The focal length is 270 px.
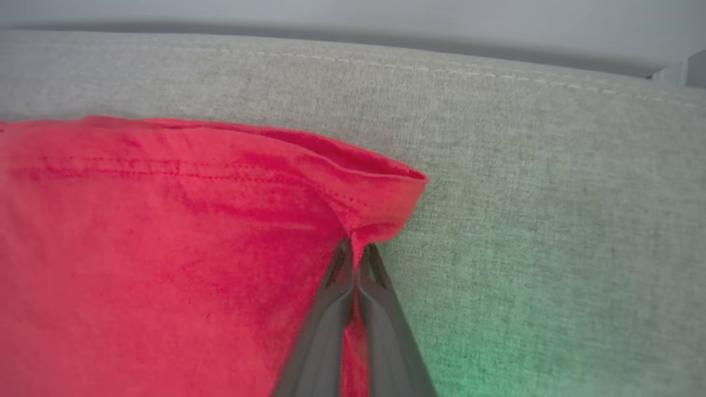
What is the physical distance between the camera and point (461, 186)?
11.0cm

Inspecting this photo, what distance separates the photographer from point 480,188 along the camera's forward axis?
0.109 metres

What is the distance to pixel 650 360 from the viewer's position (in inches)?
3.60

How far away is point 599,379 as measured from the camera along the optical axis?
0.093 meters

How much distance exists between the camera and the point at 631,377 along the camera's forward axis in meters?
0.091

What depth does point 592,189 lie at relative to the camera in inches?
4.25

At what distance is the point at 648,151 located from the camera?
0.110 meters
